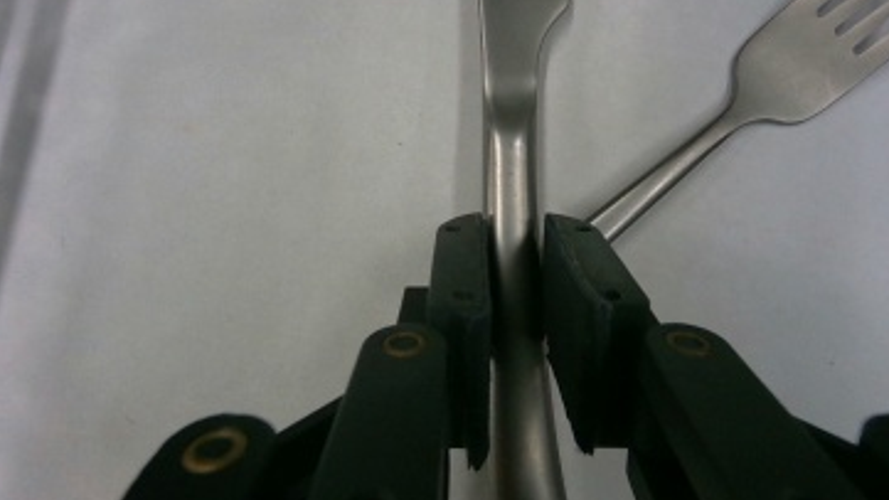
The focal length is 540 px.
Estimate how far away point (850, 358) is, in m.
0.115
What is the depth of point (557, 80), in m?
0.118
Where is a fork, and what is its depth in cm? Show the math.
Location: (821, 48)
Opposite edges: (758, 33), (819, 111)
Size in pixels = √((819 − 758)² + (111 − 33)²) = 99 px
Physical size ≈ 2.2 cm
Distance = focal length × physical size / size in pixels = 540 × 2.2 / 99 = 12.0 cm
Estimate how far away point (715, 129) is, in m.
0.120
